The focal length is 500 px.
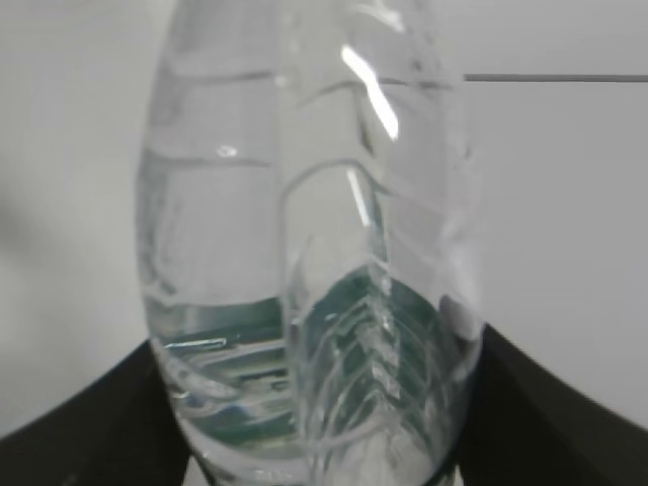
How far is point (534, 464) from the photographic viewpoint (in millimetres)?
70

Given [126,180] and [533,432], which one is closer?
[533,432]

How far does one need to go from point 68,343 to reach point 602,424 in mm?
240

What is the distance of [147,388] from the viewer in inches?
3.29

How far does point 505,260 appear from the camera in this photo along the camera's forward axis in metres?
0.358

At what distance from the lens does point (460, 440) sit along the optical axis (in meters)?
0.104

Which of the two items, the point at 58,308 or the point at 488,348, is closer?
the point at 488,348

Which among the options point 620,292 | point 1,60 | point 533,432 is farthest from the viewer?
point 620,292

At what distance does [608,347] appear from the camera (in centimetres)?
33.2

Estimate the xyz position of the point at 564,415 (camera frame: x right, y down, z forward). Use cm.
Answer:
(3.5, 2.8, 7.3)

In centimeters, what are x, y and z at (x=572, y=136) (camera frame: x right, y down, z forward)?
(18.8, -6.8, 38.3)

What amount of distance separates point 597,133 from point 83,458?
0.410 metres

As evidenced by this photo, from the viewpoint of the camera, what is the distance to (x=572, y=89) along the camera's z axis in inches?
15.48

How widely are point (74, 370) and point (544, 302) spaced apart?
29.3 centimetres

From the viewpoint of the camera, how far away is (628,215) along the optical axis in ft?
1.189

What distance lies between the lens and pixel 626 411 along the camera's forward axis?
1.056 feet

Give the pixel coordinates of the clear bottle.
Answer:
[305, 254]

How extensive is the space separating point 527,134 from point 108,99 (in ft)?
0.981
